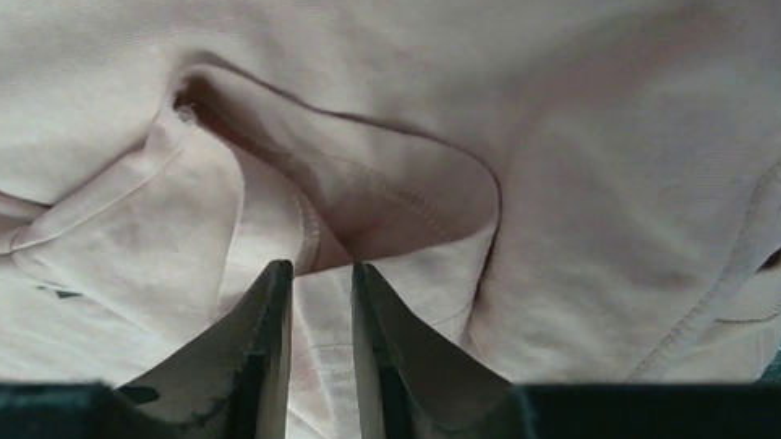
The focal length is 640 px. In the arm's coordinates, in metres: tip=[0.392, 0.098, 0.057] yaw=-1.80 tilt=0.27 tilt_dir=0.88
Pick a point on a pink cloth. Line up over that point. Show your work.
Pink cloth: pixel (503, 51)
Spot straight below the gripper: (352, 178)
Error right in the image ≈ 0.033 m
Error up in the image ≈ 0.045 m
Image right, in the arm's axes = (cos(yaw), sin(yaw)) = (cos(-1.80), sin(-1.80)) = (-0.227, -0.974)
Image up, in the arm's axes = (-sin(yaw), cos(yaw)) = (0.974, -0.227)
Move = error right · image right + error up · image up = 0.033 · (-0.227, -0.974) + 0.045 · (0.974, -0.227) = (0.036, -0.042) m
Goal = tip + move = (0.392, 0.098) + (0.036, -0.042) = (0.428, 0.056) m
Length of the move = √(0.036² + (-0.042)²) = 0.055 m
Already lined up (within 0.02 m)? 0.055 ≥ 0.02, so no
